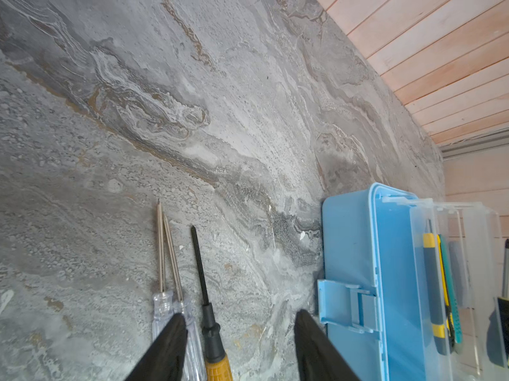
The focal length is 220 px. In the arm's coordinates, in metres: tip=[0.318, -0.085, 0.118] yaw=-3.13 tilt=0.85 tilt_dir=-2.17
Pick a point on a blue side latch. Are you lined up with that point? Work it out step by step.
Blue side latch: at (348, 304)
Going straight down, the gripper lands at: (167, 287)
Gap right in the image ≈ 0.194 m
Gap up in the image ≈ -0.031 m
Image right, in the arm's axes = (cos(yaw), sin(yaw)) = (cos(-3.13), sin(-3.13)) = (-1.000, -0.012)
Image up, in the arm's axes = (-sin(yaw), cos(yaw)) = (0.012, -1.000)
Move = gap right × image right + gap up × image up = 0.194 × (-1.000, -0.012) + (-0.031) × (0.012, -1.000) = (-0.194, 0.029) m
New position = tip + move = (0.318, -0.085) + (-0.194, 0.029) = (0.124, -0.056) m
Distance to move = √((-0.194)² + 0.029²) = 0.196 m
Lined up (within 0.02 m)? 0.196 ≥ 0.02, so no
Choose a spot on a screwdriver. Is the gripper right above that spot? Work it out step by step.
Screwdriver: at (217, 360)
Going straight down, the gripper lands at: (167, 287)
Gap right in the image ≈ 0.041 m
Gap up in the image ≈ -0.057 m
Image right, in the arm's axes = (cos(yaw), sin(yaw)) = (cos(-3.13), sin(-3.13)) = (-1.000, -0.012)
Image up, in the arm's axes = (-sin(yaw), cos(yaw)) = (0.012, -1.000)
Move = gap right × image right + gap up × image up = 0.041 × (-1.000, -0.012) + (-0.057) × (0.012, -1.000) = (-0.042, 0.057) m
New position = tip + move = (0.318, -0.085) + (-0.042, 0.057) = (0.276, -0.028) m
Distance to move = √((-0.042)² + 0.057²) = 0.071 m
Lined up (within 0.02 m)? 0.071 ≥ 0.02, so no
